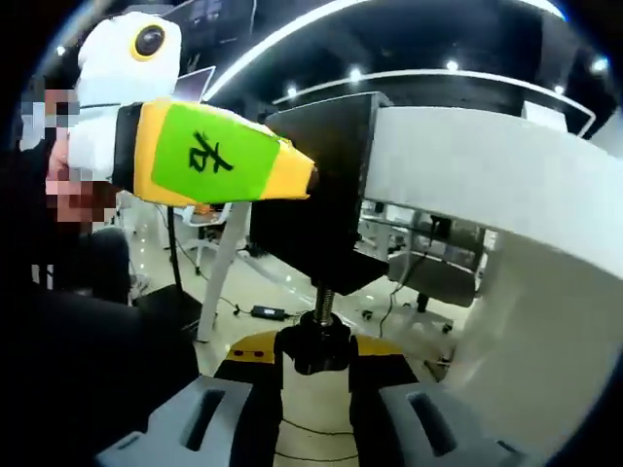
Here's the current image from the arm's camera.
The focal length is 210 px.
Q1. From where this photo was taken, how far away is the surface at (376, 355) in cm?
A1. Roughly 7.6cm.

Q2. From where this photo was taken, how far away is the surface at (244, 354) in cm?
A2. Roughly 7.5cm.

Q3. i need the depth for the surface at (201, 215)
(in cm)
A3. Roughly 131.7cm.

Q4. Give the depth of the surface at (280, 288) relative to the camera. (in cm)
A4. Roughly 139.3cm.

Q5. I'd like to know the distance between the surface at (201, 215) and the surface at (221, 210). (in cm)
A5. Roughly 16.9cm.

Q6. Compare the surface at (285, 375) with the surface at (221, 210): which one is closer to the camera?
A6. The surface at (285, 375).

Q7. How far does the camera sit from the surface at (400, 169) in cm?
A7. Roughly 4.3cm.

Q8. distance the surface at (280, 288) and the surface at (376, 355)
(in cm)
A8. Roughly 139.2cm.

